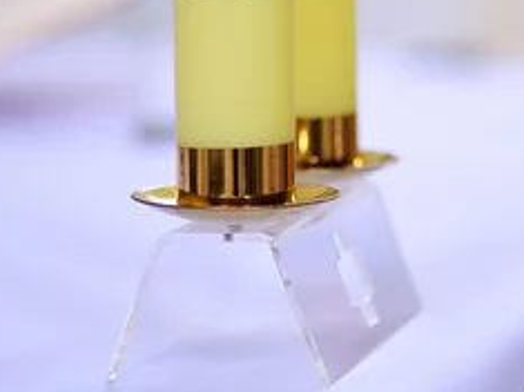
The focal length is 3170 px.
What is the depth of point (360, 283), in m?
1.710
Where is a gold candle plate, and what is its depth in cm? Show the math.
Location: (230, 210)
Opposite edges: (134, 201), (337, 197)
Apparent size = √((337 - 134)² + (201 - 197)²) = 203 px
Real size ≈ 10.5 cm
Distance from the camera = focal length · real size / apparent size = 3170 · 10.5 / 203 = 164.0 cm
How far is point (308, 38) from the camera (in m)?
1.819
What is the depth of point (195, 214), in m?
1.630
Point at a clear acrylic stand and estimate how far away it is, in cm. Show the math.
Location: (270, 290)
Opposite edges: (125, 321), (404, 261)
Apparent size = √((404 - 125)² + (321 - 261)²) = 285 px
Real size ≈ 14.9 cm
Distance from the camera = focal length · real size / apparent size = 3170 · 14.9 / 285 = 165.7 cm
